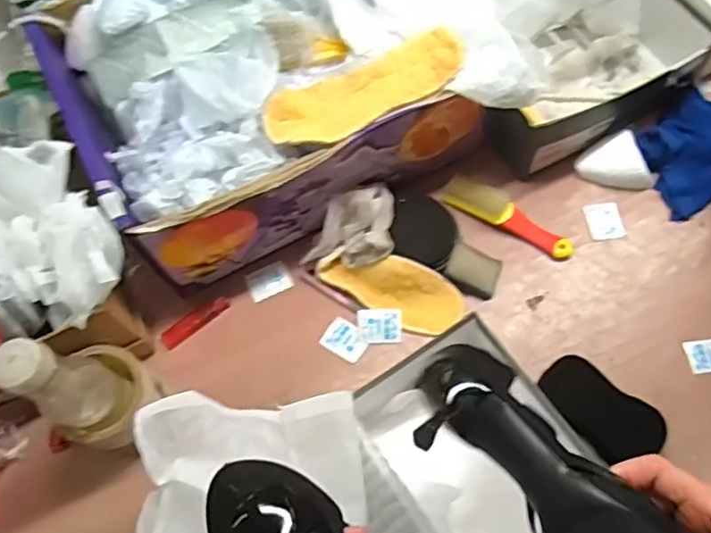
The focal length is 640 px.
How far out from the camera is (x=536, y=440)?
14.68 inches

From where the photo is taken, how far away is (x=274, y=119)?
0.629 meters

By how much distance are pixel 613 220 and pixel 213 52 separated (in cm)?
45.5

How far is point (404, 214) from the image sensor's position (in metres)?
0.686

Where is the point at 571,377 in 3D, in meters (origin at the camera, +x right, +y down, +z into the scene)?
(0.216, 0.111, 0.613)

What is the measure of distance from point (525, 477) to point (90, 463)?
475 mm

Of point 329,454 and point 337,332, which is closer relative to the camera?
point 329,454

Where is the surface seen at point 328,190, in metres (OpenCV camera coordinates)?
(-0.025, -0.076, 0.675)

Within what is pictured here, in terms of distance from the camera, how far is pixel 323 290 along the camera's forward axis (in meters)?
0.704

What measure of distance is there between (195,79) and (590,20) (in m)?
0.480

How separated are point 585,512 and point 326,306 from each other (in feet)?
1.300

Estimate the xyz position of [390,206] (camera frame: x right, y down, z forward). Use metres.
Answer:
(0.041, -0.062, 0.693)

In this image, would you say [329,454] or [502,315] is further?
[502,315]

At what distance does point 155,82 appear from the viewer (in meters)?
0.678

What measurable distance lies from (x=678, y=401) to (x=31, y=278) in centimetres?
62.4

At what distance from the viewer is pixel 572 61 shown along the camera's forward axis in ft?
2.512

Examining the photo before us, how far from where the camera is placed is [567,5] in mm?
785

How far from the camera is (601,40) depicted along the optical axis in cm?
78.4

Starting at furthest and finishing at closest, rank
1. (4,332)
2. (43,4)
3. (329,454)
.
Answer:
(43,4) → (4,332) → (329,454)

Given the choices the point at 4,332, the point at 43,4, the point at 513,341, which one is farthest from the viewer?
the point at 43,4

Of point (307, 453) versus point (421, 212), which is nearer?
point (307, 453)

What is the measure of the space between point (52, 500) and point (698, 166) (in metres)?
0.768

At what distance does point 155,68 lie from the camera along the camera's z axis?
2.262ft
